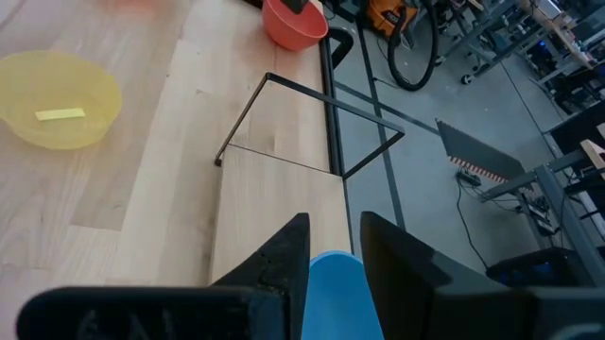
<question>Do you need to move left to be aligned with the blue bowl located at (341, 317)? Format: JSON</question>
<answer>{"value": false}</answer>
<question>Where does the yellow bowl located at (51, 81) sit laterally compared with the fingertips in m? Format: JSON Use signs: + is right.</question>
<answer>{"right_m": -0.318}</answer>
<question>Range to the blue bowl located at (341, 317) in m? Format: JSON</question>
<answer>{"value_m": 0.310}</answer>
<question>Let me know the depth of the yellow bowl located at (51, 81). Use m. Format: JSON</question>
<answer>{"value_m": 0.367}</answer>
